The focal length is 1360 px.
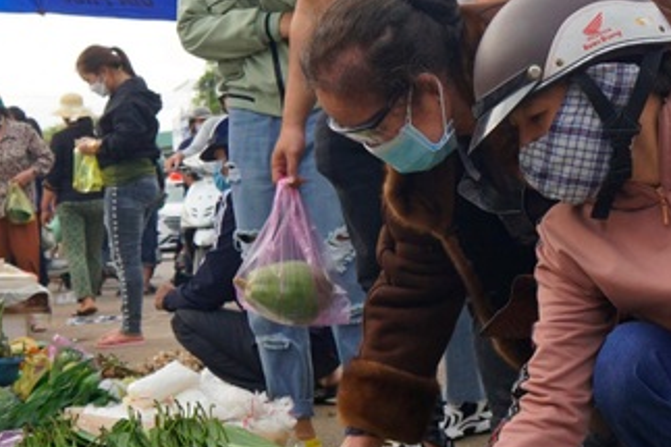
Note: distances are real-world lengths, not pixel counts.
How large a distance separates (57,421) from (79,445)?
0.32 meters

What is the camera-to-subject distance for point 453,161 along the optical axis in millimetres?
3429

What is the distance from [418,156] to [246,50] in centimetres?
211

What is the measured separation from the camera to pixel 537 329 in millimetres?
3081

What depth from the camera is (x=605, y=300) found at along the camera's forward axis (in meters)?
3.07

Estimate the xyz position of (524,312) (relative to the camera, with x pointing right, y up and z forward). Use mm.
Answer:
(474, -223, 3480)

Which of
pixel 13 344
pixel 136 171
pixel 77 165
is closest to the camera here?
pixel 13 344

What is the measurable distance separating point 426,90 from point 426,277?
0.58m

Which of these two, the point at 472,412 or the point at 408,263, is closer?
the point at 408,263

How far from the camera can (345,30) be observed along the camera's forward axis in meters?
3.15

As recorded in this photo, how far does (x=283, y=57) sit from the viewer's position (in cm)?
520

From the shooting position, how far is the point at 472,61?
3.27m

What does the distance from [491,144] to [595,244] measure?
0.32 metres

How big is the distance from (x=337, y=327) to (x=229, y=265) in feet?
4.40

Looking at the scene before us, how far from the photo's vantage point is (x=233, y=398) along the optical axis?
4.93m

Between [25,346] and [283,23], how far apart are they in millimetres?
2800

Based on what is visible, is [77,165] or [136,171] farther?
[77,165]

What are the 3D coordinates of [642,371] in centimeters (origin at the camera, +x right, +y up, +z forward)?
(63, -30, 284)

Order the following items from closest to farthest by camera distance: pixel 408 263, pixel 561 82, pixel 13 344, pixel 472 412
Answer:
1. pixel 561 82
2. pixel 408 263
3. pixel 472 412
4. pixel 13 344

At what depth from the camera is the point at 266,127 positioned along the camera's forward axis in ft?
17.1

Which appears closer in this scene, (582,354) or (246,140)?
(582,354)

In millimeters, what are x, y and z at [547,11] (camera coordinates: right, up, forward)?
(432, 433, 2786)

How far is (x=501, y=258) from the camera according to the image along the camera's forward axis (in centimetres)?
368
